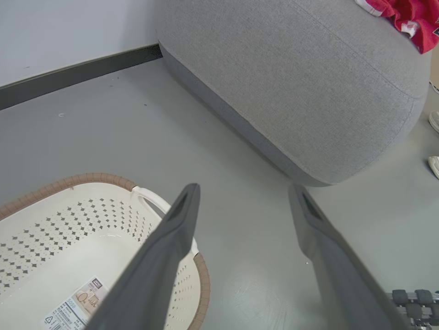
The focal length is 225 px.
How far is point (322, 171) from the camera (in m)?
0.453
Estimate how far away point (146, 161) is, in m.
0.455
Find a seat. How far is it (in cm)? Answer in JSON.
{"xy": [304, 87], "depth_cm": 36.6}
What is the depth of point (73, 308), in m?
0.292
